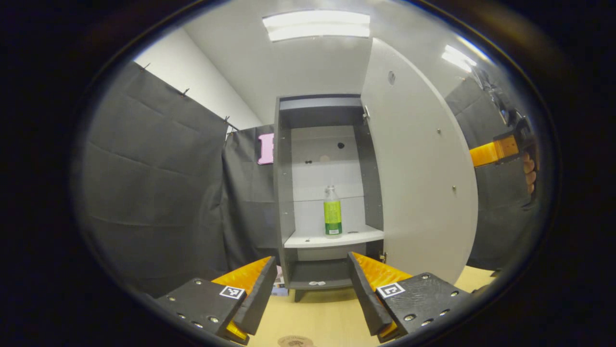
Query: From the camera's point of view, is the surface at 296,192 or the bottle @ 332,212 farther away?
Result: surface at 296,192
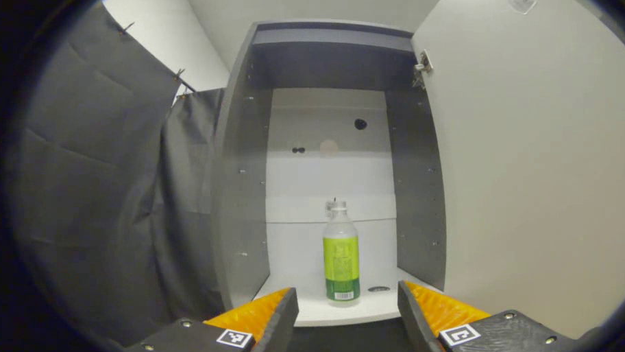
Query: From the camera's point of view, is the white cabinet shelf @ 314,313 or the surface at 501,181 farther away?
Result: white cabinet shelf @ 314,313
